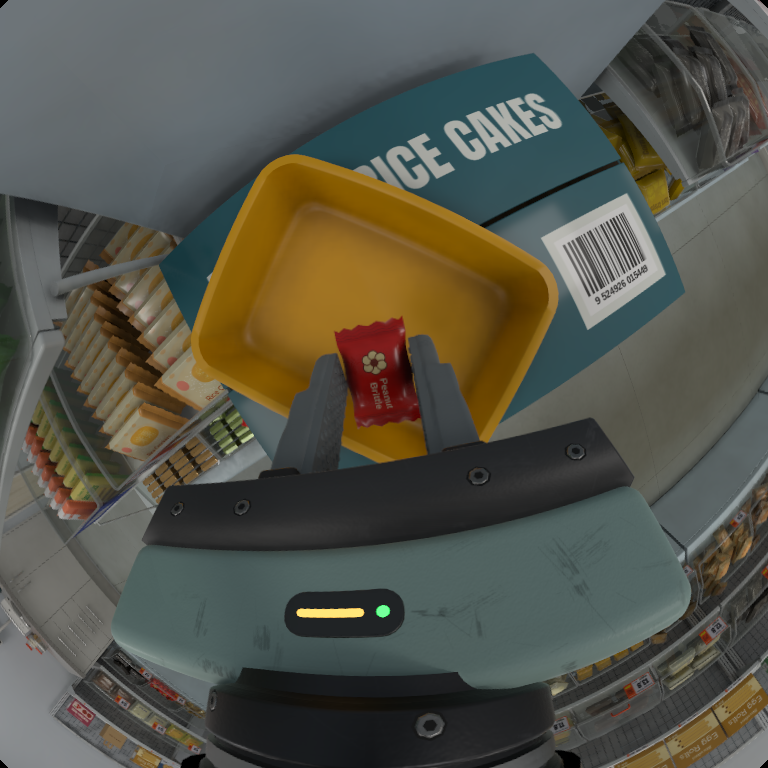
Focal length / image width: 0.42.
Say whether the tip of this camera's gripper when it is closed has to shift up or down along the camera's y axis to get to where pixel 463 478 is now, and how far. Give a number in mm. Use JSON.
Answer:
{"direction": "down", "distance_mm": 28}

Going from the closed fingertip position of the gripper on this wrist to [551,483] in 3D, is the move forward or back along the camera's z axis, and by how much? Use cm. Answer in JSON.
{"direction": "back", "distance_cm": 10.0}

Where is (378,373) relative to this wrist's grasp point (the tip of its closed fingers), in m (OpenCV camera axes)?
(0.001, 0.005, -0.008)

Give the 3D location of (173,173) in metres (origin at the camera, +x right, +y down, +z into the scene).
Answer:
(-0.177, -0.177, 0.191)

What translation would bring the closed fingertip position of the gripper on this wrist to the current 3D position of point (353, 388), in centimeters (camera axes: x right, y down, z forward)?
(-1.1, 1.2, -0.4)

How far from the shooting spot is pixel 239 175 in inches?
10.05

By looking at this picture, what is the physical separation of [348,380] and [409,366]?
1.13 inches

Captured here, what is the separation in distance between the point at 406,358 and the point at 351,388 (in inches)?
1.13

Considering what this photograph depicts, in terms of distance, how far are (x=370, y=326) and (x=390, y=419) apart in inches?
1.78

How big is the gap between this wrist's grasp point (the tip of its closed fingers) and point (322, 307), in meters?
0.10

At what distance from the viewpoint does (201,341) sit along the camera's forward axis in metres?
0.20

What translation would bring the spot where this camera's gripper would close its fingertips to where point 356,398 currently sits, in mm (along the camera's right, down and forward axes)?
(-9, 17, -3)

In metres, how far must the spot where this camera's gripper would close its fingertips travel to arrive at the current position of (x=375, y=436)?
0.08

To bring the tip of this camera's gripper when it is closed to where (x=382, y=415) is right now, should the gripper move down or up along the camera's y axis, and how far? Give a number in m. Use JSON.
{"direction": "down", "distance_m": 0.025}

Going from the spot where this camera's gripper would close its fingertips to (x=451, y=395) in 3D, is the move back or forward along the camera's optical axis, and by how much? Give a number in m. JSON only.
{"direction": "back", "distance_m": 0.050}

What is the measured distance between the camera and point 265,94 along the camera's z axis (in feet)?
0.56

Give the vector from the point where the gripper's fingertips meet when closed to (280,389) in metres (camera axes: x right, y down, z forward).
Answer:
(-0.067, 0.014, 0.061)

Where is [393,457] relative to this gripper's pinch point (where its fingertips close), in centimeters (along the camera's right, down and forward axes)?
(0.9, 5.7, 4.9)

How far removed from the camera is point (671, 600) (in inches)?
1.02

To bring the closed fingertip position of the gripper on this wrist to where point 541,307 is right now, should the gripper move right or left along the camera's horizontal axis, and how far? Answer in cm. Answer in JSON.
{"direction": "right", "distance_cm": 10.1}
